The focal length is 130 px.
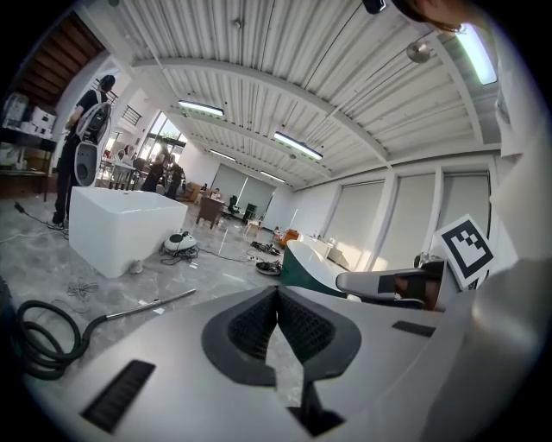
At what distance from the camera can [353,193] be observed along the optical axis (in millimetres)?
3190

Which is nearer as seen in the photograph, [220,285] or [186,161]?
[220,285]

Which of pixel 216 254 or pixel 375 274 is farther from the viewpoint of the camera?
pixel 216 254

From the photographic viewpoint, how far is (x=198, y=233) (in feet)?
8.48

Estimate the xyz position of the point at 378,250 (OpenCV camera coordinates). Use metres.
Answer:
(1.854, 0.504, 1.981)

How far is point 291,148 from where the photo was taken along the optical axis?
133.92 inches

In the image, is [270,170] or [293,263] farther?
[270,170]

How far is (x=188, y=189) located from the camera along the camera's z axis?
5.61 metres

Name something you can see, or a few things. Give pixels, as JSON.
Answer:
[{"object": "wand", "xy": [142, 306]}]

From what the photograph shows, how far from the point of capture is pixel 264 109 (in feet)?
7.27

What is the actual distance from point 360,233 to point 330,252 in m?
0.94

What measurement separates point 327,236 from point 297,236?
1100mm

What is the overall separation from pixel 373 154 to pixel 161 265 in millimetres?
4022

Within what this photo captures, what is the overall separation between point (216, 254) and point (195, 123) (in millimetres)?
4534

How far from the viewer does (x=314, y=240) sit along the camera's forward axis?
3003 mm

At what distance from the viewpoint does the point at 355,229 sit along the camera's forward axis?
2753mm

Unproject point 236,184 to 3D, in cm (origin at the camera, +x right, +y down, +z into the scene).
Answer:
(-181.6, -181.0, 583.7)

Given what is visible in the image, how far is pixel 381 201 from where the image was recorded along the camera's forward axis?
6.914 feet
